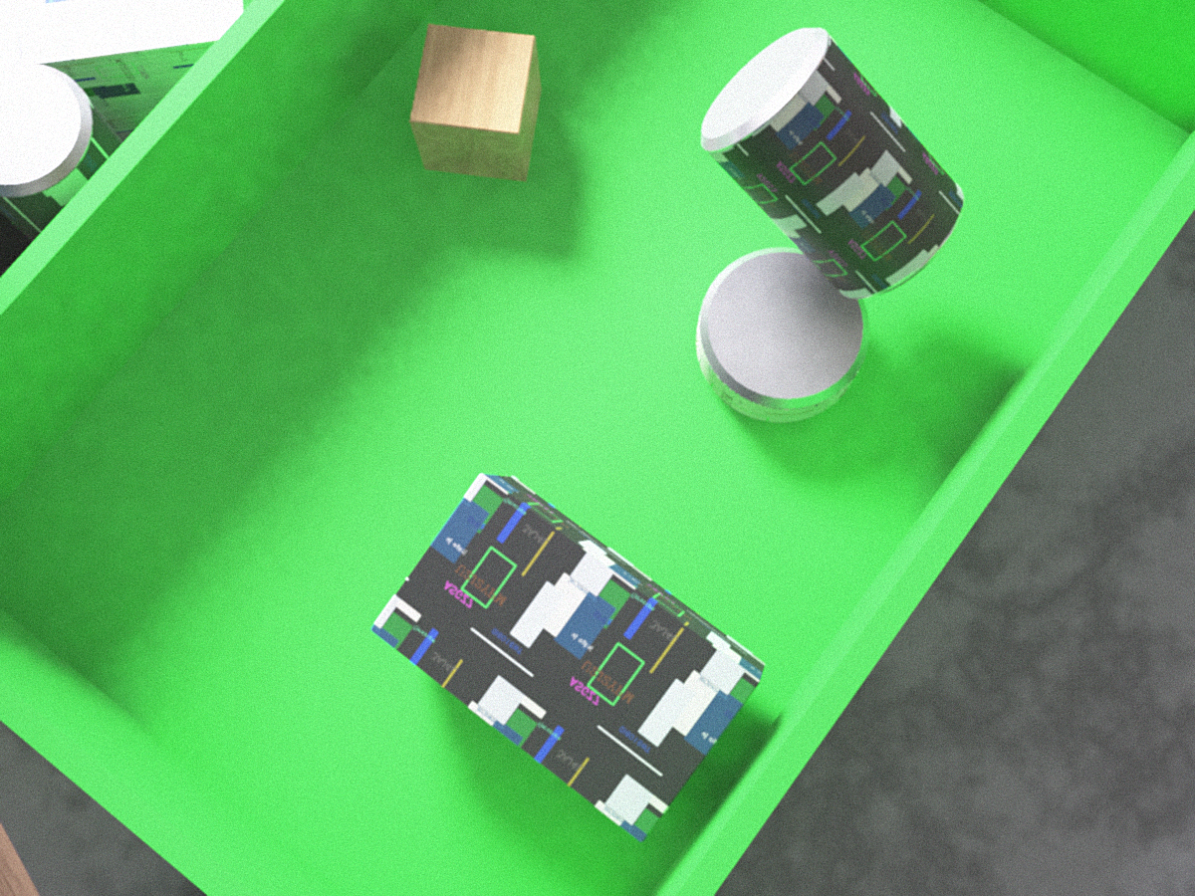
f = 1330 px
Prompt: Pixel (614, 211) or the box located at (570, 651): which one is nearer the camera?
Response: the box located at (570, 651)

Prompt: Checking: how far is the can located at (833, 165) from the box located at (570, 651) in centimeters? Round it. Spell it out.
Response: twenty-four centimetres

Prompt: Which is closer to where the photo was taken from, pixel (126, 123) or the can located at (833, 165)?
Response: the can located at (833, 165)

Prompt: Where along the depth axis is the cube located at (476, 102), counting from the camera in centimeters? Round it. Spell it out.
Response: sixty-seven centimetres

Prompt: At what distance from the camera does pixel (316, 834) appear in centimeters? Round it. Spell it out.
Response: sixty-four centimetres

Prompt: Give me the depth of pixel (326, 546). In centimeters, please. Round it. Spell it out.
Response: sixty-seven centimetres

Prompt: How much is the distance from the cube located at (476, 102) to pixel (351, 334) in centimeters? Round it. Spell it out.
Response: fourteen centimetres

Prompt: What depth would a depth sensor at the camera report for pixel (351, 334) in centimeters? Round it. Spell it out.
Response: seventy centimetres

